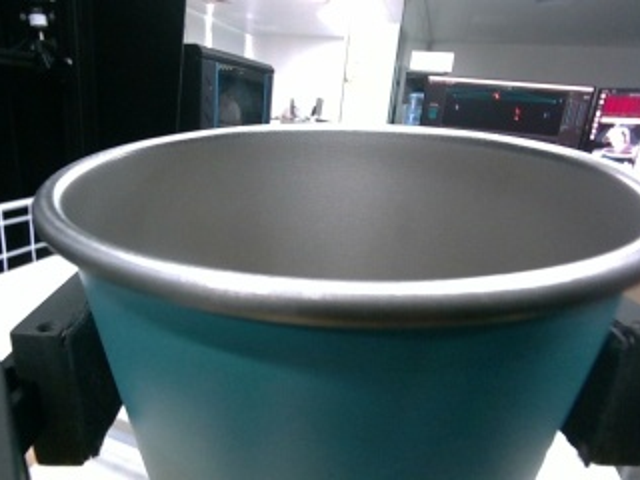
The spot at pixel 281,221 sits 0.4ft from the camera.
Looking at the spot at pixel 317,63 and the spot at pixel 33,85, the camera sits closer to the spot at pixel 33,85.
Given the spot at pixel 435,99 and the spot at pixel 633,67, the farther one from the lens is the spot at pixel 633,67.
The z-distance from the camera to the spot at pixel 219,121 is 5.1ft.
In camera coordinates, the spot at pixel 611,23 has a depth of 10.2ft.
